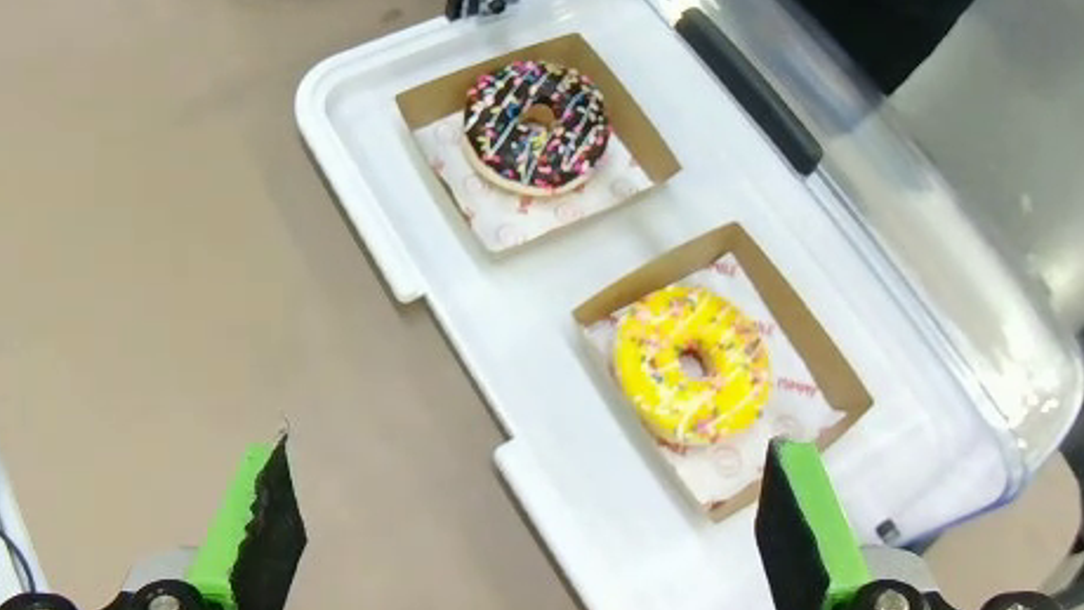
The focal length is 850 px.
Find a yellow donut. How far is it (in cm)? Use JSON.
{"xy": [705, 401], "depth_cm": 44.5}
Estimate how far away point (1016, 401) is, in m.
0.323
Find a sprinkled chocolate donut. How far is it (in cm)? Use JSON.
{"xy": [538, 123], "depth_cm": 52.9}
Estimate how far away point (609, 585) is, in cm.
41.1
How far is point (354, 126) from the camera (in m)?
0.541
